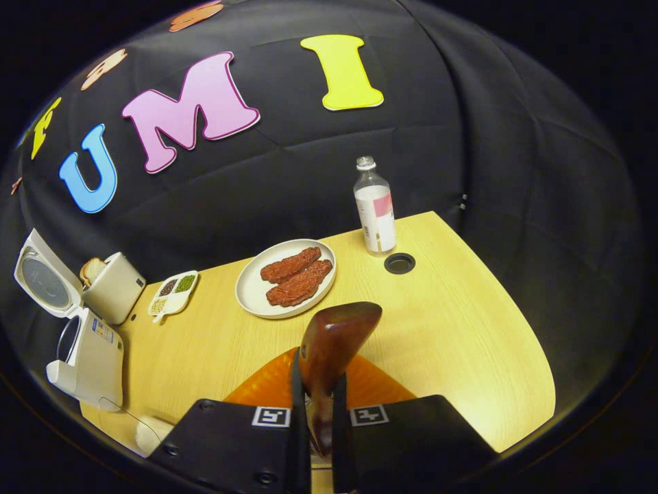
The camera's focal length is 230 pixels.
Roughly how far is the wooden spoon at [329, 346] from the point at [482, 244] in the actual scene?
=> Approx. 766mm.
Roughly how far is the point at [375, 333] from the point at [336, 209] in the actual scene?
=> Approx. 420mm.
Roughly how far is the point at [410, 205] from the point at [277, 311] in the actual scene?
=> Approx. 525mm.
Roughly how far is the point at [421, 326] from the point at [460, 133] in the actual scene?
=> Approx. 655mm.
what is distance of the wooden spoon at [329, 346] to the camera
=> Approx. 78mm.
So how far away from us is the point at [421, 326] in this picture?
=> Approx. 261mm.
